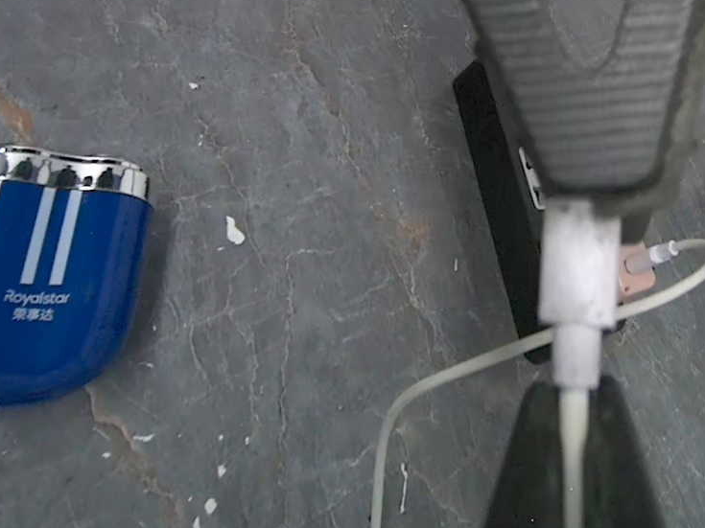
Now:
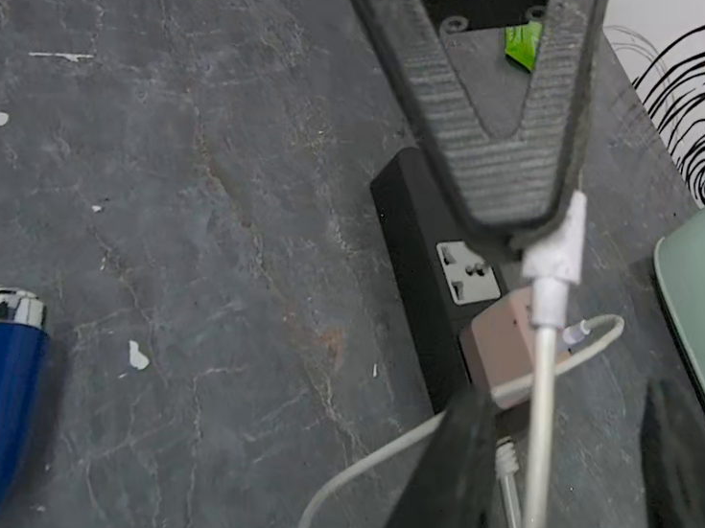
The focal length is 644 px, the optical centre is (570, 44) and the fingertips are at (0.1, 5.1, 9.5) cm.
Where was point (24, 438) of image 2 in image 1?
[133, 300]
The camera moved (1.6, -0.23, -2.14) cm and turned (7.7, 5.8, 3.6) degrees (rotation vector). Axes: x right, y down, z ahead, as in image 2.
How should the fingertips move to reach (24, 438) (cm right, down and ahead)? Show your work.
Match in image 1: (133, 300)
Lens distortion: small, but non-square pixels can throw off triangulation
Estimated depth ≈ 20.5 cm
Right of the camera ≈ -17.4 cm
Down from the camera ≈ 11.7 cm
Offset = (right, down, depth) − fingertips = (-17.4, 11.7, 20.5) − (0.1, 5.1, 9.5) = (-17.5, 6.6, 11.0) cm
Between the fingers? no
